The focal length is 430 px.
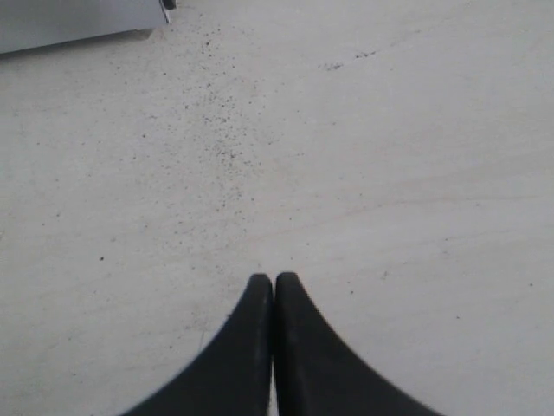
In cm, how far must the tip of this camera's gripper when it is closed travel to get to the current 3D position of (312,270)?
5.1

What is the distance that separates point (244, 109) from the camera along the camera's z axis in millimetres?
194

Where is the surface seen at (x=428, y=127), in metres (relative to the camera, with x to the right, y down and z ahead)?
(0.067, -0.027, 0.188)

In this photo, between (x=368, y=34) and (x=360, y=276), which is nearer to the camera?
(x=360, y=276)

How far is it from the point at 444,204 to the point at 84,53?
0.586ft

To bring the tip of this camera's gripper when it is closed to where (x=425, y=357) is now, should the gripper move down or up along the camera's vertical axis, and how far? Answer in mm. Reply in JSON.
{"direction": "down", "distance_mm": 29}

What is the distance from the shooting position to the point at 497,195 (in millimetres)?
176

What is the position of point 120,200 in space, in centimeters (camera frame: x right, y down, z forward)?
(-6.5, 0.4, 18.1)

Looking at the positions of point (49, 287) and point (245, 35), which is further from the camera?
point (245, 35)

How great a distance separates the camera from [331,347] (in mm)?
80

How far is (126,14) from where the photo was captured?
19.1cm

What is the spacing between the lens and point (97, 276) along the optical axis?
171mm

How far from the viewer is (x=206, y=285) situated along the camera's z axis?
0.17 m

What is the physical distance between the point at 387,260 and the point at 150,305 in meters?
0.09

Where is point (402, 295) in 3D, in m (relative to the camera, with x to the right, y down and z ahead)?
(0.049, 0.040, 0.165)

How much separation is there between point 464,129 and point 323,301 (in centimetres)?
9.6

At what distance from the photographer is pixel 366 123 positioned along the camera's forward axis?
0.622 feet

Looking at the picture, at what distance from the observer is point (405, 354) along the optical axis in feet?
0.52

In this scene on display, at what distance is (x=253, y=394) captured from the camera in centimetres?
6.4

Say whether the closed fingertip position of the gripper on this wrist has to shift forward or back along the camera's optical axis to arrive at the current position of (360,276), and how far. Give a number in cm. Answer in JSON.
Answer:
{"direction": "forward", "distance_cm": 4.7}

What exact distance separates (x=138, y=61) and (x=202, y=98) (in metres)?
0.04

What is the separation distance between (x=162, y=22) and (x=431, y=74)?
0.13m

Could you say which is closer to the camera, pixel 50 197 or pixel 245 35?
pixel 50 197

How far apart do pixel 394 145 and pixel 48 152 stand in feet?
0.50

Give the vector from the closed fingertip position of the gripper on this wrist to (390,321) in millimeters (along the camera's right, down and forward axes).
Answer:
(44, 17, 41)
